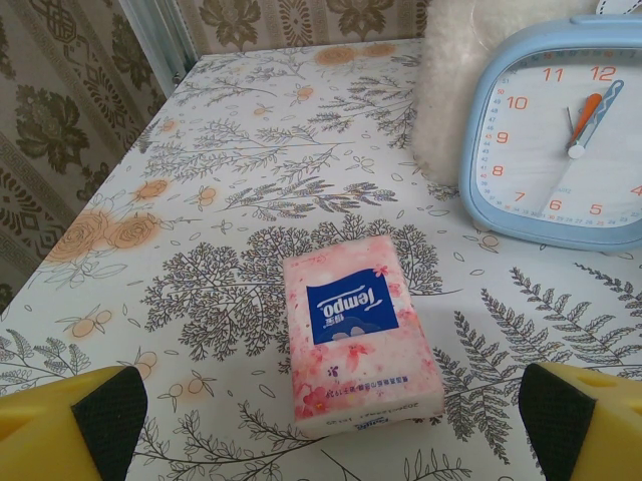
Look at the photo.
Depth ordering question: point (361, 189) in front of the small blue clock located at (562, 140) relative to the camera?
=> no
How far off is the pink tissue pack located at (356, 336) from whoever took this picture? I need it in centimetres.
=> 14.6 centimetres
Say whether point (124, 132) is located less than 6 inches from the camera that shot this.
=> no
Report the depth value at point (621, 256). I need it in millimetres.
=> 183 millimetres
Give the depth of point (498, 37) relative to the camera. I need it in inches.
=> 7.1 inches
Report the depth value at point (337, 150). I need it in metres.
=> 0.268 metres
